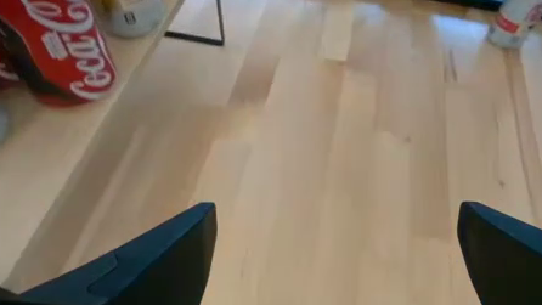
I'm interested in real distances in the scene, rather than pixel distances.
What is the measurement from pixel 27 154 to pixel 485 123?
0.502 metres

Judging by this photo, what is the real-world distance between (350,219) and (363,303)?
87mm

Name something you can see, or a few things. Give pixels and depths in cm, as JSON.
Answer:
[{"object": "cans", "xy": [38, 26], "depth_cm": 24.6}]

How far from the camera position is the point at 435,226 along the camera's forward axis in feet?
1.364

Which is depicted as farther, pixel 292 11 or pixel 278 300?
pixel 292 11

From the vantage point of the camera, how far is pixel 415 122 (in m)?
0.497

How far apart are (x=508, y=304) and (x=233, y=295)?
32.5 cm

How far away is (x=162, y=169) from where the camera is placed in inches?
17.85

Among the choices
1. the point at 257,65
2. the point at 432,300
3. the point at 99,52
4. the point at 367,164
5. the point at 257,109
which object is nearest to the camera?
the point at 99,52

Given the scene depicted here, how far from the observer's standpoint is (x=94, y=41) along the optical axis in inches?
11.09

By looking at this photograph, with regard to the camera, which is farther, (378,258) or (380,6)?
(380,6)

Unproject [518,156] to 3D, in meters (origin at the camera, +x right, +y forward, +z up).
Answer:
(0.309, 0.470, -0.005)

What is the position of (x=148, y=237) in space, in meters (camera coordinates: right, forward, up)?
(-0.025, 0.083, -0.018)

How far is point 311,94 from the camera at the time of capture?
521 mm

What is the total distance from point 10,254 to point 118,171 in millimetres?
207

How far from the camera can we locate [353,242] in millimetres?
406

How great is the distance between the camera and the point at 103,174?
1.471 feet

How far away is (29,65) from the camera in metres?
0.269
